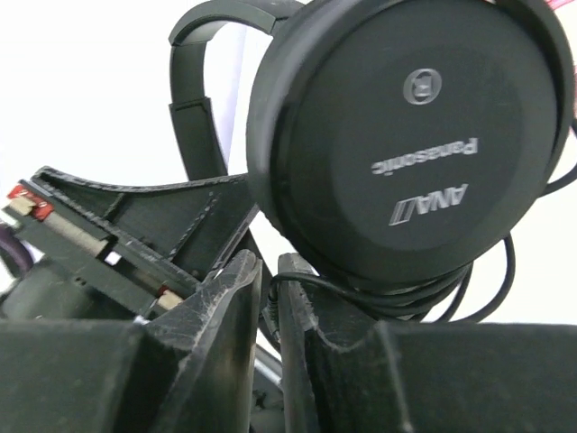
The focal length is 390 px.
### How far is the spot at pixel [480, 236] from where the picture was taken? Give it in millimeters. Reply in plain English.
The estimated depth of the spot at pixel [480, 236] from the camera is 118 mm.

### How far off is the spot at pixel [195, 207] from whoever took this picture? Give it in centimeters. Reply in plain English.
The spot at pixel [195, 207] appears at a camera distance of 20.9 cm.

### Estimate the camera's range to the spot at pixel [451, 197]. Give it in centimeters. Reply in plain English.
Measured from the camera, the spot at pixel [451, 197] is 11.2 cm away.

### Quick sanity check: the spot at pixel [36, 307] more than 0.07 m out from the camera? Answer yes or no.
yes

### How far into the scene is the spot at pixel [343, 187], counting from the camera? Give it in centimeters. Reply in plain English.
The distance from the camera to the spot at pixel [343, 187] is 10.5 cm.

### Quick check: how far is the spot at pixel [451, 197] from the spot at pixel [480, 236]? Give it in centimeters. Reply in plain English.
The spot at pixel [451, 197] and the spot at pixel [480, 236] sit about 1.8 cm from each other.

